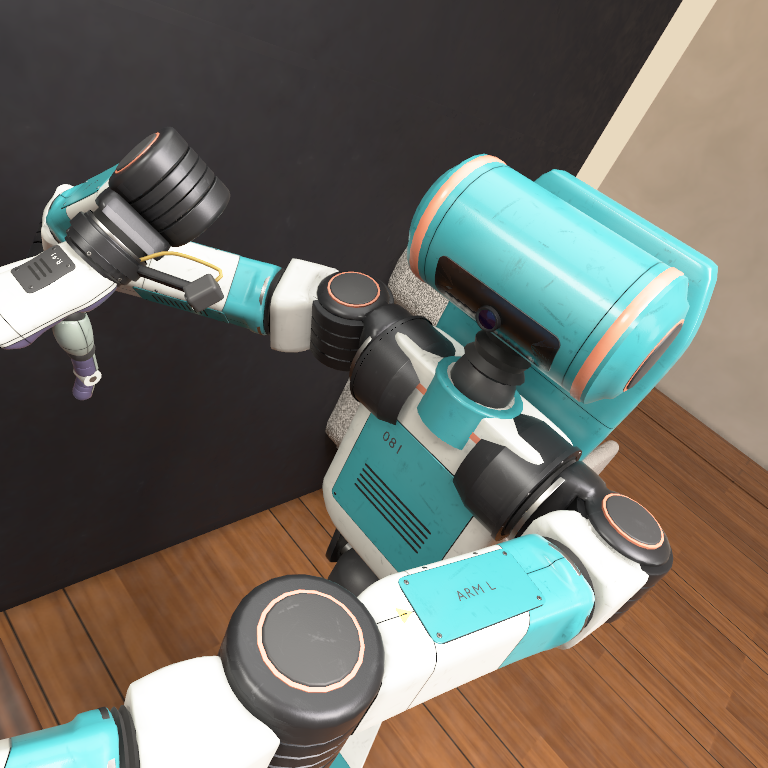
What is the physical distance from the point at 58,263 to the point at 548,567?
17.85 inches

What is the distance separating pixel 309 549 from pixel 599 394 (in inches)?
67.88

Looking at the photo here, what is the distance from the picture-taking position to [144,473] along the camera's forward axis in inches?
60.04

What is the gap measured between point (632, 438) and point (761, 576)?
106.1cm

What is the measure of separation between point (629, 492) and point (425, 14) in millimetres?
2852

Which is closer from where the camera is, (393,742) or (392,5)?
(392,5)

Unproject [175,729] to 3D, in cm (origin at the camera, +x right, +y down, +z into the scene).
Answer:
(-10.4, 17.2, 30.0)

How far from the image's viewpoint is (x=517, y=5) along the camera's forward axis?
1.34m

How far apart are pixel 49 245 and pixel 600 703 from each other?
2.19 meters

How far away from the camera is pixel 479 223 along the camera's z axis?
508 millimetres

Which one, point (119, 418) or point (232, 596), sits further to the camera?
point (232, 596)

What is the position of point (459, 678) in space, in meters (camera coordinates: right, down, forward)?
(0.054, 0.211, 0.433)

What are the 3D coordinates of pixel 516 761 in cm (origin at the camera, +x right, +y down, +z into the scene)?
(38.9, 110.7, 177.0)

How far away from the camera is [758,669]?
2593mm

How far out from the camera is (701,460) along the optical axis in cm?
415.1

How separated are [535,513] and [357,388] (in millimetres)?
237

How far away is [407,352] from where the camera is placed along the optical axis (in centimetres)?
65.1

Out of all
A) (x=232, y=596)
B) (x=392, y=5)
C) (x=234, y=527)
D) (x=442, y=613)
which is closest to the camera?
(x=442, y=613)

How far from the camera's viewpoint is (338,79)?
1142mm

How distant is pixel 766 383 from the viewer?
4419 mm

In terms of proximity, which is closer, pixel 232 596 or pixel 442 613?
pixel 442 613

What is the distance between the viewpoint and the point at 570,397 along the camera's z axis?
2.126 feet

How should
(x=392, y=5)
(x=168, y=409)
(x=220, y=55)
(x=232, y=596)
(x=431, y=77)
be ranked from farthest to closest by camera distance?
(x=232, y=596)
(x=168, y=409)
(x=431, y=77)
(x=392, y=5)
(x=220, y=55)
